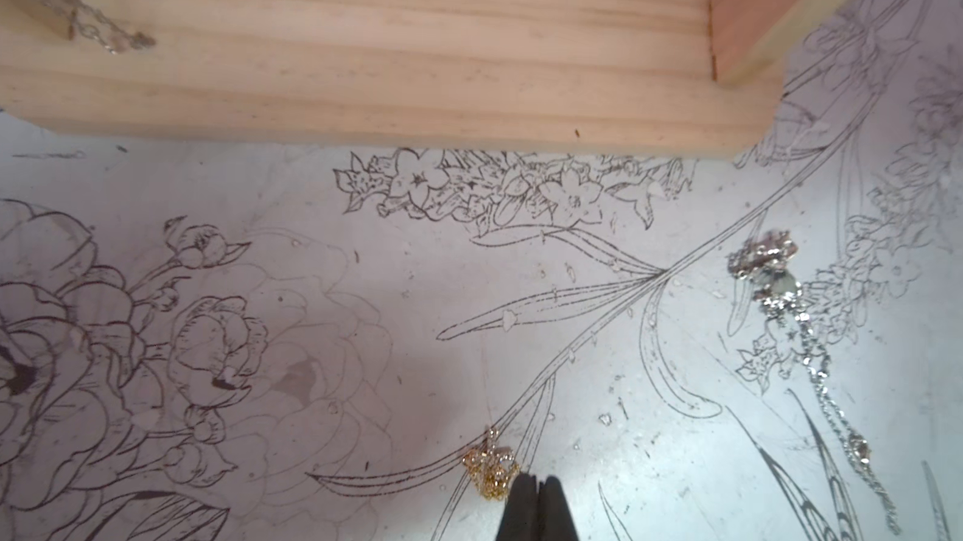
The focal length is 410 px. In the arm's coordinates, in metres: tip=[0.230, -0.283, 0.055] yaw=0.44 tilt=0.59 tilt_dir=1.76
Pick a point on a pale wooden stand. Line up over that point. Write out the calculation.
Pale wooden stand: at (515, 29)
Where the gripper would land: (518, 441)
Error right in the picture ≈ -0.002 m
Error up in the picture ≈ 0.127 m
Picture right, in the arm's axes = (cos(yaw), sin(yaw)) = (cos(0.44), sin(0.44)) = (0.905, 0.426)
Picture up, in the arm's axes = (-sin(yaw), cos(yaw)) = (-0.426, 0.905)
Move = error right × picture right + error up × picture up = -0.002 × (0.905, 0.426) + 0.127 × (-0.426, 0.905) = (-0.056, 0.114) m
New position = tip + move = (0.230, -0.283) + (-0.056, 0.114) = (0.174, -0.169) m
Length of the move = √((-0.056)² + 0.114²) = 0.127 m
Lined up before moving (within 0.02 m)? 0.127 ≥ 0.02, so no
